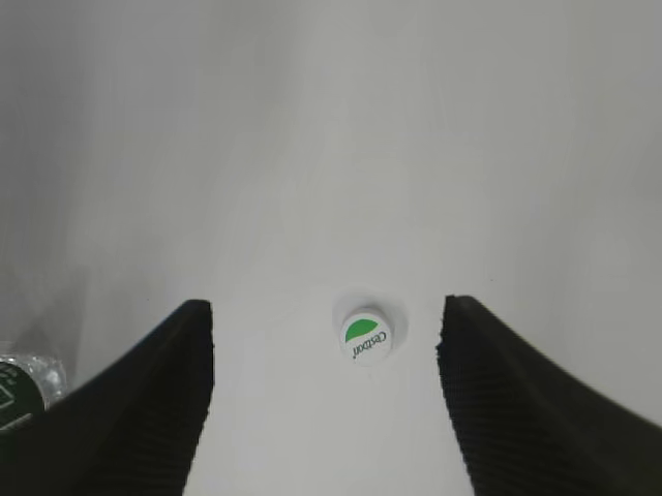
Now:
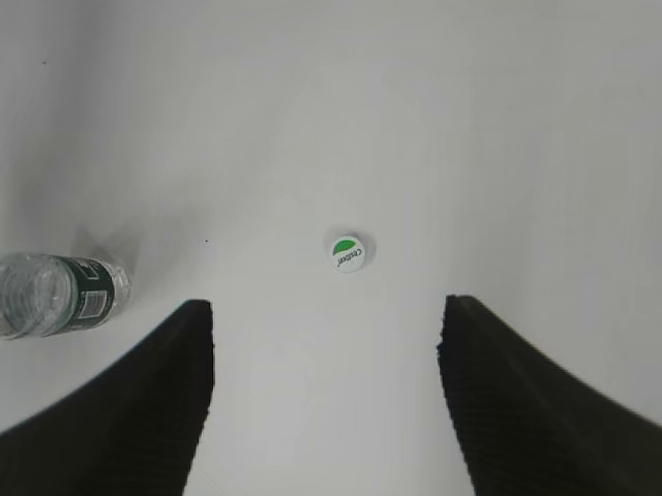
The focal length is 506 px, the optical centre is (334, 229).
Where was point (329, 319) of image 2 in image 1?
[345, 428]
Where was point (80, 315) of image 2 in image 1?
out of view
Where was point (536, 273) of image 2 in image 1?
[647, 359]
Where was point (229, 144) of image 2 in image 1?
[189, 182]
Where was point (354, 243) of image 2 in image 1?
[375, 324]
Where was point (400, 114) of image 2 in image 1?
[435, 126]
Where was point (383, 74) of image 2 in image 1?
[407, 67]
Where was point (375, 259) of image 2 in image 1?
[407, 342]
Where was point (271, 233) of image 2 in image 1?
[257, 307]
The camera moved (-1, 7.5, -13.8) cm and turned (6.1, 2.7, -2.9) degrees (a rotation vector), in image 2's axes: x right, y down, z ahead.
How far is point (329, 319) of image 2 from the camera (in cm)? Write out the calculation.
Same point in image 1: (345, 428)
Lens distortion: small
Corrected for the turn = (345, 428) rotated by (-6.1, -2.7, 2.9) degrees = (309, 493)
Disparity in y = 493 - 319 = 174 px
Pixels from centre = 493 - 229 = 264 px
Depth = (focal length · move down - pixels from centre · move ahead) / disparity = (506 · 7.5 - 264 · (-13.8)) / 174 = (3795 - (-3643.2)) / 174 = 7438.2 / 174 = 42.7 cm
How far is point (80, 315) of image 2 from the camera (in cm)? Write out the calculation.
Same point in image 1: out of view, so can't triangulate
Estimated depth ≈ 37.3 cm
